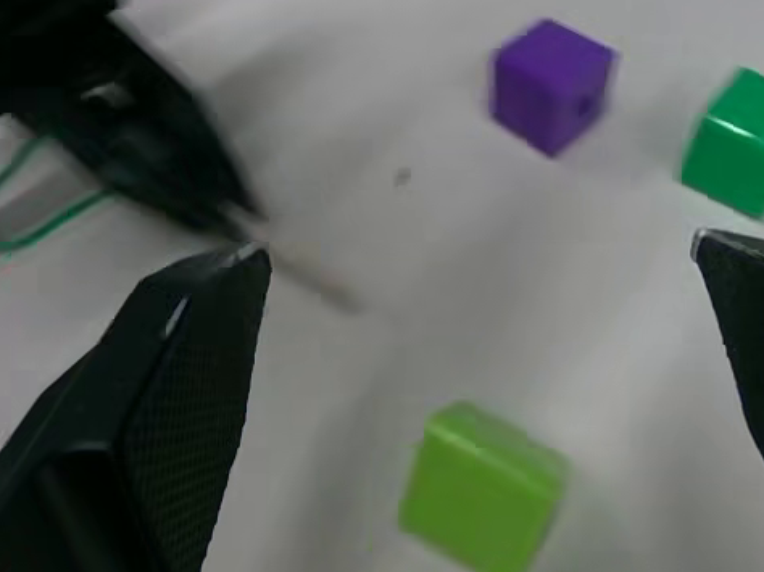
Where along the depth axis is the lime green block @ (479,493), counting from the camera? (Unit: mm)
~126 mm
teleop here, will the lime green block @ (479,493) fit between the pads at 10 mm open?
No
